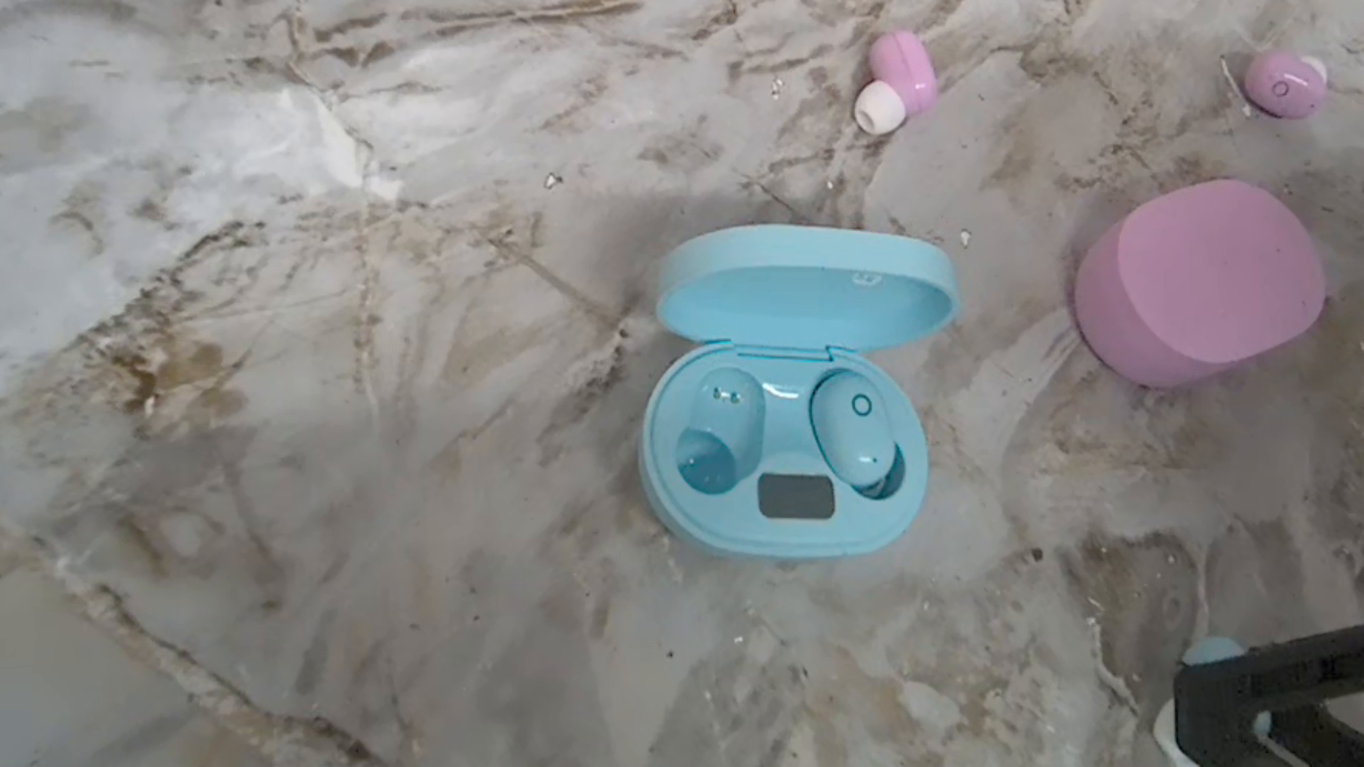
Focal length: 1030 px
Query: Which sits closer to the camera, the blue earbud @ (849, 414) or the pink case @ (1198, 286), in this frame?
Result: The blue earbud
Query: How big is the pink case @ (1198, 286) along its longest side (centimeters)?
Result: About 6.1 centimeters
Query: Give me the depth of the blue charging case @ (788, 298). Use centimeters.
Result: About 20.9 centimeters
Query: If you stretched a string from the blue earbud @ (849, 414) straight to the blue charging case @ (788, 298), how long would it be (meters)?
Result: About 0.025 meters
